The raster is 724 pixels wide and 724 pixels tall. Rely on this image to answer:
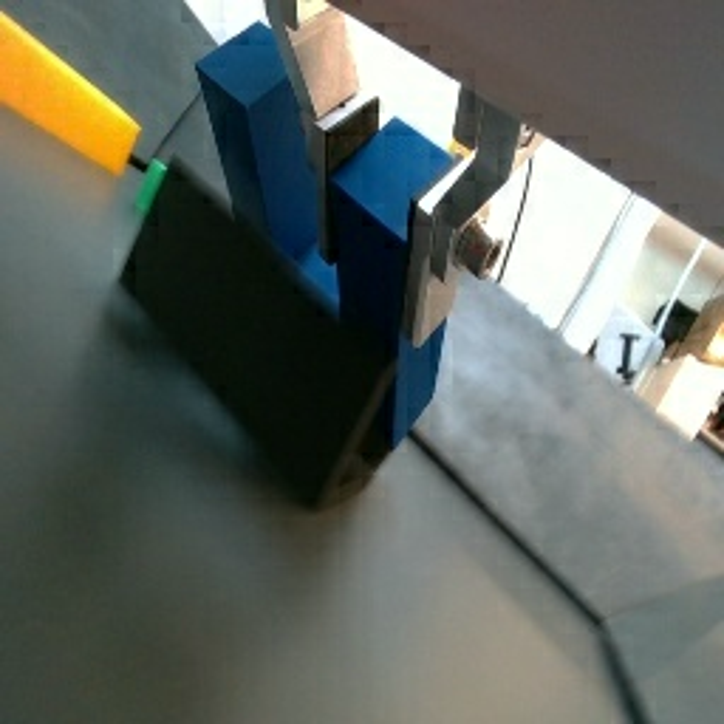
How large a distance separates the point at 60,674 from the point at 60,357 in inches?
3.11

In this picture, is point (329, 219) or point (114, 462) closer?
point (114, 462)

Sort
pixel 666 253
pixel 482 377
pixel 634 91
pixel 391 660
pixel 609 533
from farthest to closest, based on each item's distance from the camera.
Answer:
1. pixel 666 253
2. pixel 482 377
3. pixel 609 533
4. pixel 391 660
5. pixel 634 91

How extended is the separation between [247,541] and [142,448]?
3.3cm

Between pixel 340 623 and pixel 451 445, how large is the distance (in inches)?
10.75

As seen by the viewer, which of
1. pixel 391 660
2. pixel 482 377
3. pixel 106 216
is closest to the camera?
pixel 391 660

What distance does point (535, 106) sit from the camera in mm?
68

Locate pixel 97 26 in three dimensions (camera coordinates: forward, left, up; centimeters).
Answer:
(43.7, 25.5, 25.3)

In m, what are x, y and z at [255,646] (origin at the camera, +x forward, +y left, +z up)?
(0.092, 0.020, -0.044)

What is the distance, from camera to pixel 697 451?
16.42 inches

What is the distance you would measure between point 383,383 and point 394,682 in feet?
0.22

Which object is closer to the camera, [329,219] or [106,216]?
[329,219]

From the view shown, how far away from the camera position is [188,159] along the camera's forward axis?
0.52 m

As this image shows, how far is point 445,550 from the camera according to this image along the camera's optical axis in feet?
0.73

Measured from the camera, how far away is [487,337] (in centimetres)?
44.6

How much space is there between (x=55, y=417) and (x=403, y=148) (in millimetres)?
107

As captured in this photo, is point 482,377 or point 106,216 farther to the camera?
point 482,377

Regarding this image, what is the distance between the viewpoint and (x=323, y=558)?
13.6 cm

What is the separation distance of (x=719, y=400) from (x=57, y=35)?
15.665 ft

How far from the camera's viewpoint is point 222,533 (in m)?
0.11

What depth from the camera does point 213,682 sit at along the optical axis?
78 mm

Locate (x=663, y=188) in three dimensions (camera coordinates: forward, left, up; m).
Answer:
(0.061, -0.043, 0.019)

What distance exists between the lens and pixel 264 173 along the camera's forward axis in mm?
164
